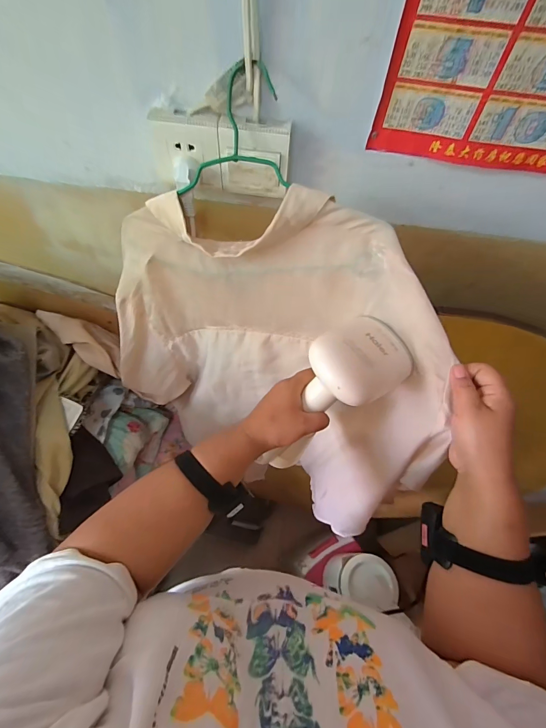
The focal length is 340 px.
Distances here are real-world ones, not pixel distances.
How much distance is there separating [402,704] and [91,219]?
0.720 m

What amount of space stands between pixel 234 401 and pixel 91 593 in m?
0.446

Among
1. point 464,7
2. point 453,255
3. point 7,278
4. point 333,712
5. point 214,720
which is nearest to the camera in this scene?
point 214,720

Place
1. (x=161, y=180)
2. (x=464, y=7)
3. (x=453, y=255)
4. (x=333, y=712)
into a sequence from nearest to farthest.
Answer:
1. (x=333, y=712)
2. (x=464, y=7)
3. (x=161, y=180)
4. (x=453, y=255)

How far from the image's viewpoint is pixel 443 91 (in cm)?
37.2

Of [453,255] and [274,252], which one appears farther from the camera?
[453,255]

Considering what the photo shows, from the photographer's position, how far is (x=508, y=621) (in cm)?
31.5

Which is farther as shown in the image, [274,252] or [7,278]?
[7,278]

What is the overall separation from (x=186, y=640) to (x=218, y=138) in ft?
1.674

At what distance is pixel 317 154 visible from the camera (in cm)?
44.2

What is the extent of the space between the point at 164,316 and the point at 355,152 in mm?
376

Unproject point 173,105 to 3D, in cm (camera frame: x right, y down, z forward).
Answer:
(-11.8, -30.9, 41.2)

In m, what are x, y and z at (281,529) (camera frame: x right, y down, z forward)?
(0.035, 0.667, 1.390)

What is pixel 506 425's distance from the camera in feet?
1.135

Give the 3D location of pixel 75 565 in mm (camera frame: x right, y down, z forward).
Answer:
(-175, 178, 305)

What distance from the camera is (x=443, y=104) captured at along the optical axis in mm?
381

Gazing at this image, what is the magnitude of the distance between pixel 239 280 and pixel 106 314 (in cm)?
37.2

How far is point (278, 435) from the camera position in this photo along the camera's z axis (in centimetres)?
40.4

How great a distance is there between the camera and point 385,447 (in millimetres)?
501

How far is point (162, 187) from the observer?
0.516 m

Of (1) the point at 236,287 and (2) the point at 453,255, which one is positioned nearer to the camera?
(1) the point at 236,287

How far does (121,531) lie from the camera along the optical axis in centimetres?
34.0

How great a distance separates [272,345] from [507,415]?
0.332 meters
